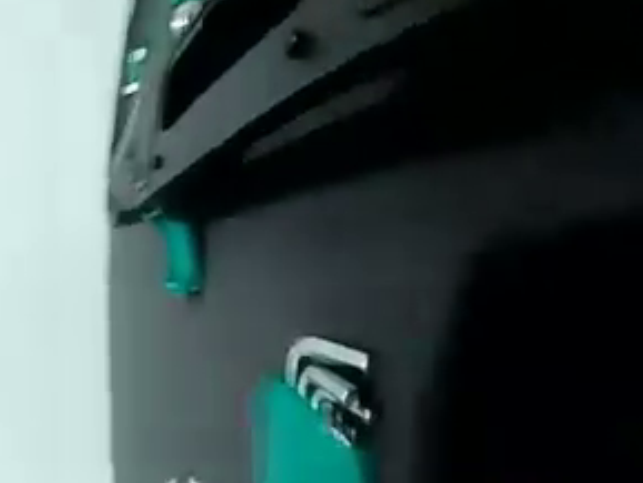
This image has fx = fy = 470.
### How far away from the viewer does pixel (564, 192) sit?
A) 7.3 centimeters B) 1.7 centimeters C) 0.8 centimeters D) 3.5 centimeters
A

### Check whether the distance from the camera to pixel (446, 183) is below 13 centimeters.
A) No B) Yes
B

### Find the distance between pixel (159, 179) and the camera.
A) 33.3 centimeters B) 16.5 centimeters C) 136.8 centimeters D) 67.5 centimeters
B

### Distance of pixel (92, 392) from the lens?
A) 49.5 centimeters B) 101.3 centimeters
A

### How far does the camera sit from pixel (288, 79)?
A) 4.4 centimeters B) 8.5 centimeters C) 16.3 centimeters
B

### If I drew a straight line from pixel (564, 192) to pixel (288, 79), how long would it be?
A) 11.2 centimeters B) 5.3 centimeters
B

